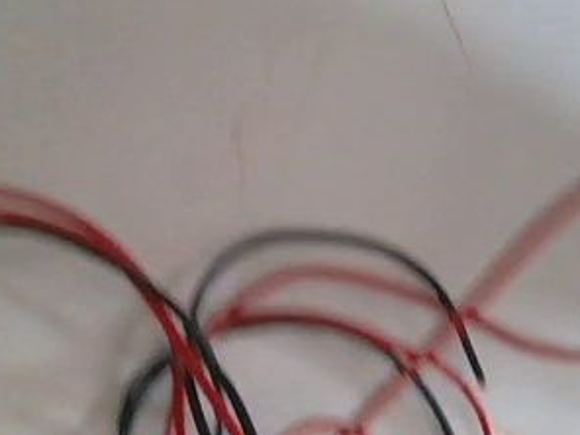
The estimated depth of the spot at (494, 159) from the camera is 31 cm.
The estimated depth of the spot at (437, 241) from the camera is 29 cm.
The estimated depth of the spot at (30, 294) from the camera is 24 cm.
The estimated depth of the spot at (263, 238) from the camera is 27 cm.
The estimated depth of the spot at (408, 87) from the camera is 30 cm.
